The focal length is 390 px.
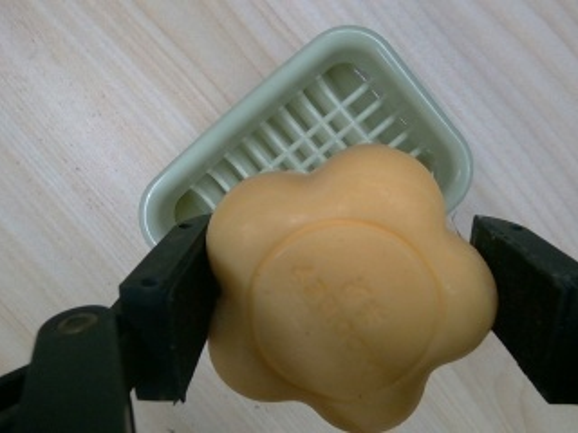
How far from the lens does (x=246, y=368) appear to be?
3.22 inches

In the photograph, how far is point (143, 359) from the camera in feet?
0.23

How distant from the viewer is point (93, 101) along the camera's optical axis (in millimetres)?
189

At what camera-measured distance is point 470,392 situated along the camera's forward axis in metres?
0.19

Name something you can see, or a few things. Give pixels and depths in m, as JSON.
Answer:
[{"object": "pale green soap dish", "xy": [199, 170], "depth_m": 0.161}, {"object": "orange flower-shaped soap", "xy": [347, 293], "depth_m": 0.072}]

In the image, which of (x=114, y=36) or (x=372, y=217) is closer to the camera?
(x=372, y=217)

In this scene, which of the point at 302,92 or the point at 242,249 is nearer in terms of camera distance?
the point at 242,249

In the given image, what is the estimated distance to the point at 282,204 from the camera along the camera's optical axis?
0.249 ft

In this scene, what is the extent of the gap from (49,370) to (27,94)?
0.18m

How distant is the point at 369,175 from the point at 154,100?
0.475 ft

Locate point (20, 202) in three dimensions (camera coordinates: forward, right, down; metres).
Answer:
(0.196, -0.129, -0.007)

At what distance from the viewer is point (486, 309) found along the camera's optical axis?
77 mm

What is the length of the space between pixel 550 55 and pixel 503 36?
24 mm

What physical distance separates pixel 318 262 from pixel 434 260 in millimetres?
22

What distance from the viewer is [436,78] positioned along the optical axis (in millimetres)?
178

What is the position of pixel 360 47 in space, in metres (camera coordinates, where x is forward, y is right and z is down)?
(0.149, 0.028, -0.065)

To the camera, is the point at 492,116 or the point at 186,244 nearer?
the point at 186,244

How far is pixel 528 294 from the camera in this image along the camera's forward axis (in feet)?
0.24
